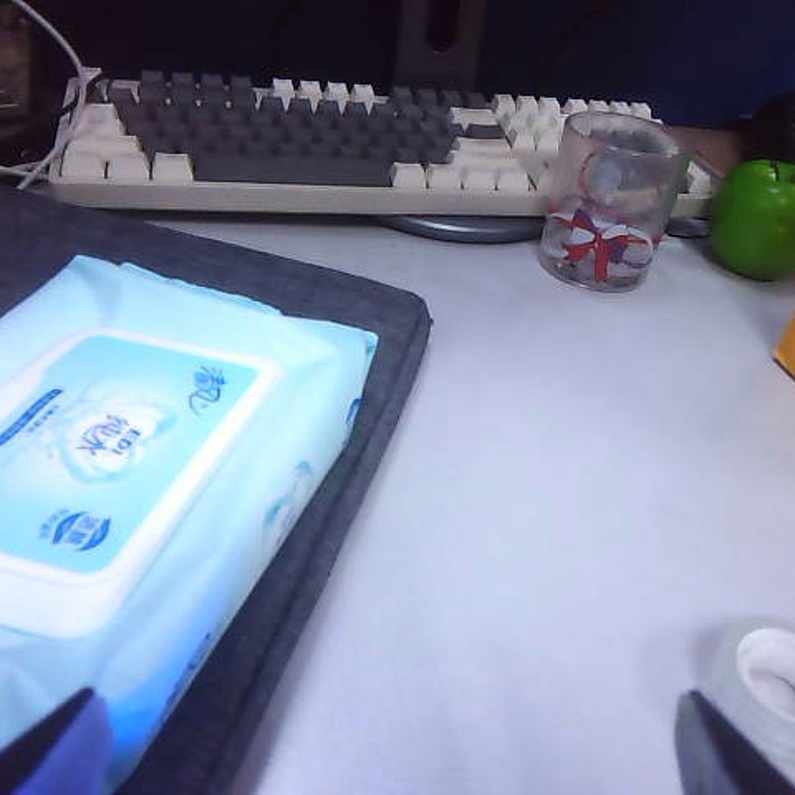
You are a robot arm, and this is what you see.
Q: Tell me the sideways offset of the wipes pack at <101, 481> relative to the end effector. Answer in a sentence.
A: My estimate is 8.5 cm to the left.
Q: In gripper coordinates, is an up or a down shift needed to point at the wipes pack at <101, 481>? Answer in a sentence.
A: It's down in the gripper's frame.
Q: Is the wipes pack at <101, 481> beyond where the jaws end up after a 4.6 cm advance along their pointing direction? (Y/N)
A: Y
